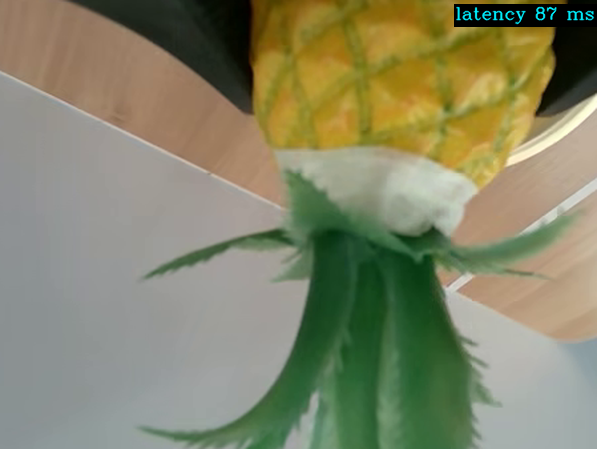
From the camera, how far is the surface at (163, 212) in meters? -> 0.347 m
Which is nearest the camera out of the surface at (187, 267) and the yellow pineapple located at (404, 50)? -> the yellow pineapple located at (404, 50)
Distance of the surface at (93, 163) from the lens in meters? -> 0.339 m
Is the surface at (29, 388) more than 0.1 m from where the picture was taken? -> yes
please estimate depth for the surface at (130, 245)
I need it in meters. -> 0.312 m
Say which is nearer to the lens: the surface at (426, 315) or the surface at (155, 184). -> the surface at (426, 315)
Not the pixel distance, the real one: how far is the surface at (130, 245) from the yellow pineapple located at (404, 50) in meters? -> 0.264 m
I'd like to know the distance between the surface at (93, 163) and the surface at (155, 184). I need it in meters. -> 0.040 m
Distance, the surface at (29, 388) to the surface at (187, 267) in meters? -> 0.115 m
